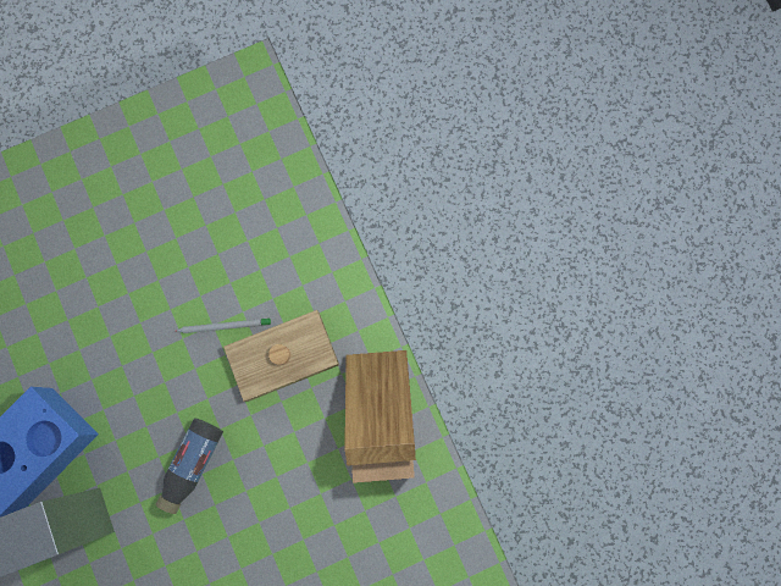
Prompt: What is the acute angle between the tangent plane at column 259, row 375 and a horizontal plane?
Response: Roughly 0 deg

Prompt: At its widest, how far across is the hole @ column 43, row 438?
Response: Roughly 1.8 inches

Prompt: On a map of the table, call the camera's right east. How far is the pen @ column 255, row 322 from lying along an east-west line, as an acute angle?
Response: Roughly 6 deg

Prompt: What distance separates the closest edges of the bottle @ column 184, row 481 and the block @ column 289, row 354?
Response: Roughly 1.9 inches

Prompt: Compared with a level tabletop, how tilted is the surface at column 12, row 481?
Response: Roughly 0 deg

